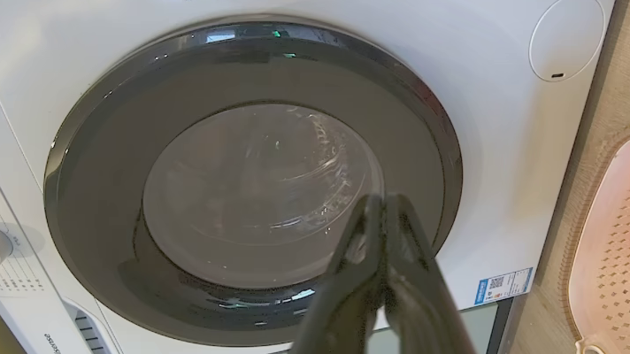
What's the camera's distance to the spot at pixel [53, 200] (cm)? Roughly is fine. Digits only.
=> 50
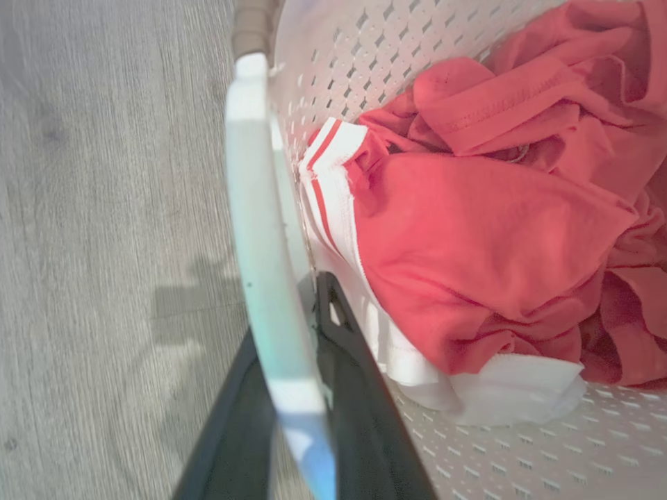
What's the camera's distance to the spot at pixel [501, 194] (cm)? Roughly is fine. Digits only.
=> 17
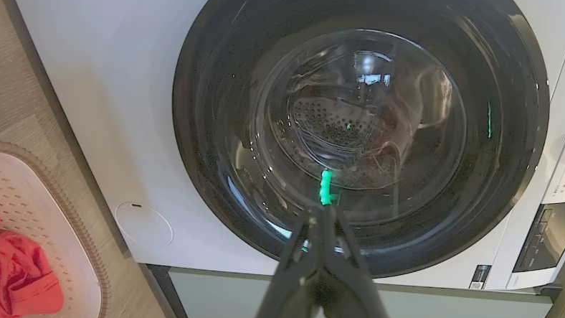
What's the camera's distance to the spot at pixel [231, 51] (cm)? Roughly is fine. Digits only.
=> 44
